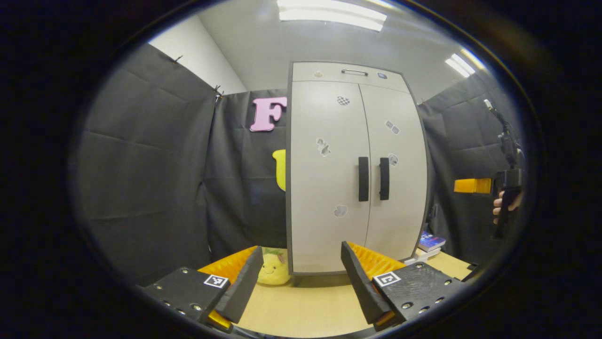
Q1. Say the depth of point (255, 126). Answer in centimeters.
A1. The photo places point (255, 126) at a depth of 105.8 cm.

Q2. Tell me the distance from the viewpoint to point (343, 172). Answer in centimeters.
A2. Seen from the camera, point (343, 172) lies at a depth of 48.2 cm.

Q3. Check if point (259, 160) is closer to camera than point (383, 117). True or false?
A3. false

